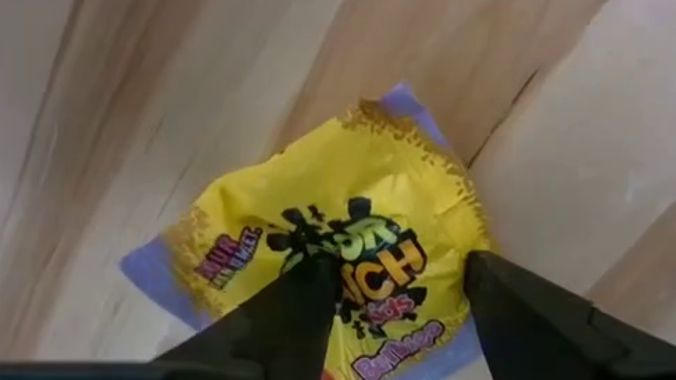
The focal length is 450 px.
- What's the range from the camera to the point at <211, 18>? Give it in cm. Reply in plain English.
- Approximately 8.4 cm.
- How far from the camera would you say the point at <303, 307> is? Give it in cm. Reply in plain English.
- Depth: 7.6 cm.
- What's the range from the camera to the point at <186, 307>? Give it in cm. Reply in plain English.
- That's 10.3 cm.
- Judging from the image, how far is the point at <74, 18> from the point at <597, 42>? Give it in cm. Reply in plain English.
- It comes to 9.8 cm.
